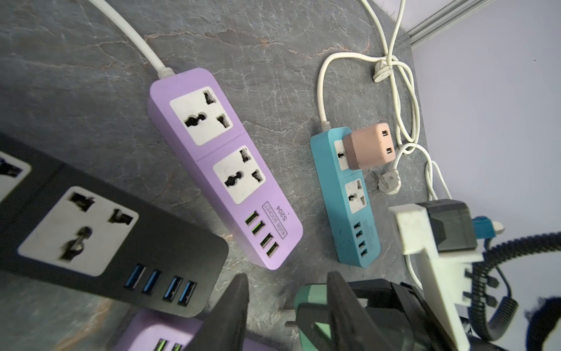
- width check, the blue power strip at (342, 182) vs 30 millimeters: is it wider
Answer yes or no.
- Yes
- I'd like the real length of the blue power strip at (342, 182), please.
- 154 millimeters
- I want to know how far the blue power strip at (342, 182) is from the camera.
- 228 millimeters
